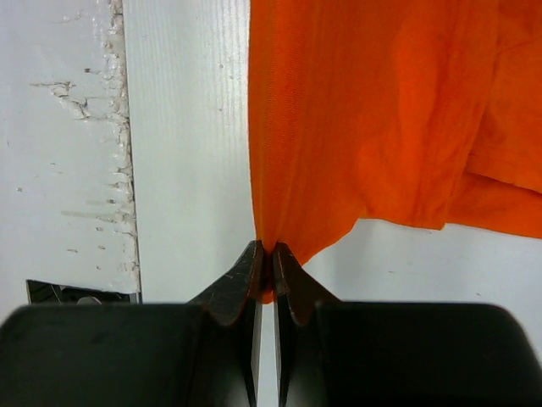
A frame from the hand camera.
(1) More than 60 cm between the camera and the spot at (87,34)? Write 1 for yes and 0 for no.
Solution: 0
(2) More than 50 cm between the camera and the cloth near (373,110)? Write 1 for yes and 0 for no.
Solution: 0
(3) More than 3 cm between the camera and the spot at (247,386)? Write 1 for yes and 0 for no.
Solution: 1
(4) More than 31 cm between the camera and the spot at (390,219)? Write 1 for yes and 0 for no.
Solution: 0
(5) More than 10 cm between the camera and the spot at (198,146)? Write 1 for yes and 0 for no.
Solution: 1
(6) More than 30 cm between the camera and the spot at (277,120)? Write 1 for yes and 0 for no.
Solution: 0
